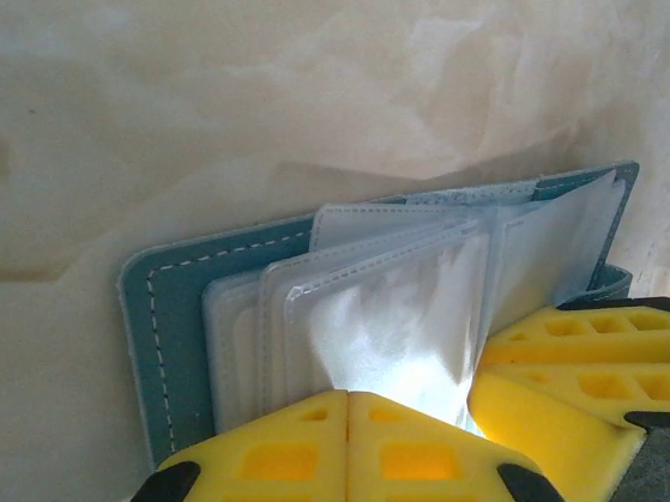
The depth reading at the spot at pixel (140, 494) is 58 mm.
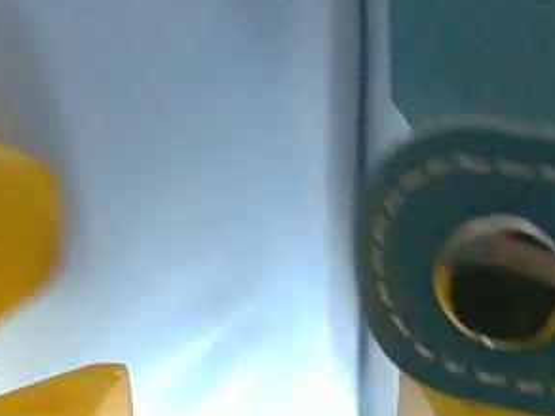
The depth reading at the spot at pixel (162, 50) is 98 mm.
